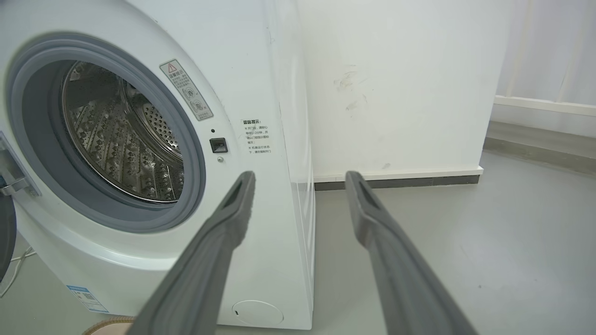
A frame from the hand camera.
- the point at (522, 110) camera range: 123.6cm.
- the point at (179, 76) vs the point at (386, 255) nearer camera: The point at (386, 255).
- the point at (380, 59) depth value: 79.7cm.
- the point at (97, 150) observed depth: 61.6cm.
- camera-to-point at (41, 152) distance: 39.3cm.
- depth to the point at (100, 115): 64.4cm.
